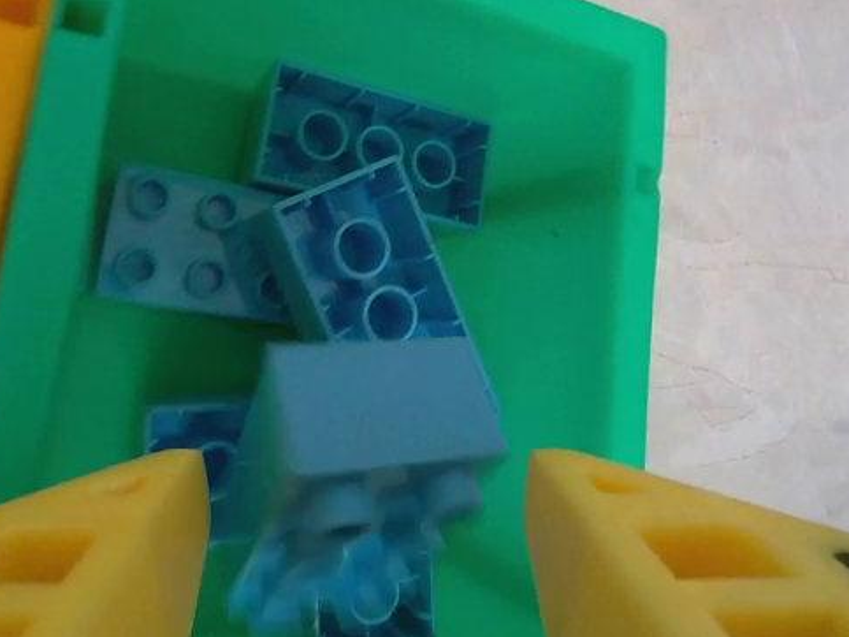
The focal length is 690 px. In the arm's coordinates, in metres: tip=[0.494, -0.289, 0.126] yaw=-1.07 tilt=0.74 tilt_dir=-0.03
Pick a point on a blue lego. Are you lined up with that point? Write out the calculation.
Blue lego: pixel (371, 417)
Where the gripper would land, going straight down: (362, 485)
Gap right in the picture ≈ 0.001 m
Gap up in the picture ≈ 0.008 m
Picture right, in the arm's axes = (cos(yaw), sin(yaw)) = (cos(-1.07), sin(-1.07)) = (0.480, -0.877)
Picture up, in the arm's axes = (-sin(yaw), cos(yaw)) = (0.877, 0.480)
Move = gap right · picture right + gap up · picture up = 0.001 · (0.480, -0.877) + 0.008 · (0.877, 0.480) = (0.007, 0.003) m
Goal = tip + move = (0.494, -0.289) + (0.007, 0.003) = (0.501, -0.286) m
Distance to move = √(0.007² + 0.003²) = 0.008 m
Lined up (within 0.02 m)? 0.008 < 0.02, so yes
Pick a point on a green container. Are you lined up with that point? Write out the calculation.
Green container: pixel (565, 259)
Where the gripper would land, going straight down: (362, 485)
Gap right in the picture ≈ 0.065 m
Gap up in the picture ≈ 0.037 m
Picture right, in the arm's axes = (cos(yaw), sin(yaw)) = (cos(-1.07), sin(-1.07)) = (0.480, -0.877)
Picture up, in the arm's axes = (-sin(yaw), cos(yaw)) = (0.877, 0.480)
Move = gap right · picture right + gap up · picture up = 0.065 · (0.480, -0.877) + 0.037 · (0.877, 0.480) = (0.064, -0.039) m
Goal = tip + move = (0.494, -0.289) + (0.064, -0.039) = (0.558, -0.328) m
Distance to move = √(0.064² + (-0.039)²) = 0.075 m
Lined up (within 0.02 m)? 0.075 ≥ 0.02, so no
